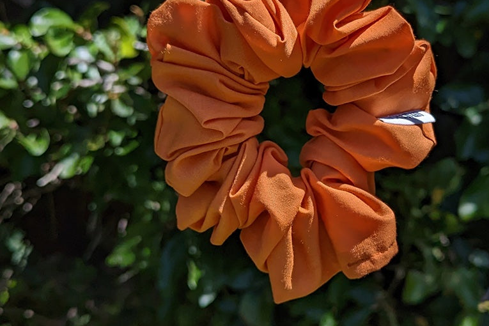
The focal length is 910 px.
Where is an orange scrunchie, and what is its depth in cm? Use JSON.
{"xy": [232, 101], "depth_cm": 34.9}
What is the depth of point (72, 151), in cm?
47.5
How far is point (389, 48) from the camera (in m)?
0.347
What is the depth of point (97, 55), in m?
0.468
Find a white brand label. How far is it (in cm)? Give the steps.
Position in the image: (409, 117)
Endpoints: (380, 120), (433, 116)
Span in pixels = sqrt((433 - 380)^2 + (120 - 116)^2) = 53 px
True span ≈ 2.1 cm
Distance = focal length * true span / span in pixels = 910 * 2.1 / 53 = 36.1 cm
